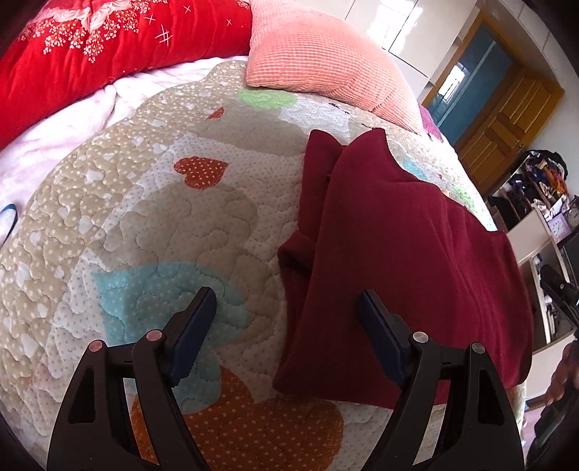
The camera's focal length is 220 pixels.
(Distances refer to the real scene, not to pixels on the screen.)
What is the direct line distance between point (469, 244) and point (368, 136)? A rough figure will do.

174 millimetres

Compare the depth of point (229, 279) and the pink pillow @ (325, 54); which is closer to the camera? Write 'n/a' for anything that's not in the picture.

Point (229, 279)

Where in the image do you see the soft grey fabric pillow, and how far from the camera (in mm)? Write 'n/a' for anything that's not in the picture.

n/a

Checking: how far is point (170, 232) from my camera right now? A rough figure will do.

132 millimetres

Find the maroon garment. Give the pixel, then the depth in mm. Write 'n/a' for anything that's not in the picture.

(398, 253), 139 millimetres

